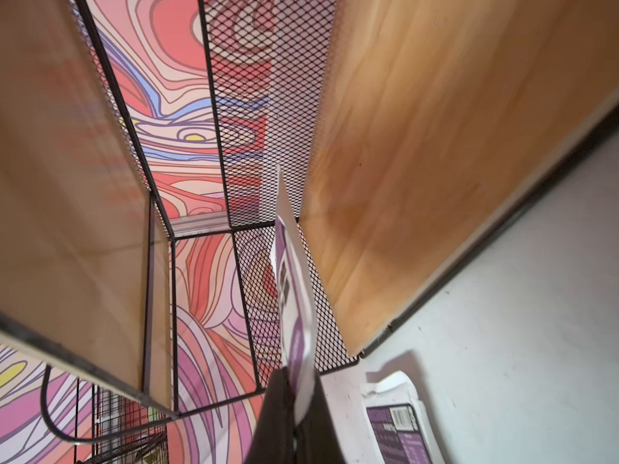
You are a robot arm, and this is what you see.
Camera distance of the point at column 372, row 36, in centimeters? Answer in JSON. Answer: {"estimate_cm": 14.3}
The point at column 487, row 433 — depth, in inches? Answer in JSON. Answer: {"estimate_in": 5.2}
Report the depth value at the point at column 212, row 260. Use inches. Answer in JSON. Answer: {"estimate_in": 27.7}
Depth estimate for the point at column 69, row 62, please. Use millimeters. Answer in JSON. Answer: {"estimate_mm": 121}
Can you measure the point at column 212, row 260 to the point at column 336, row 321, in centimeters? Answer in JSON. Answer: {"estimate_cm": 52.8}
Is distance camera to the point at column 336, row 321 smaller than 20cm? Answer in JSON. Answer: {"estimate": false}
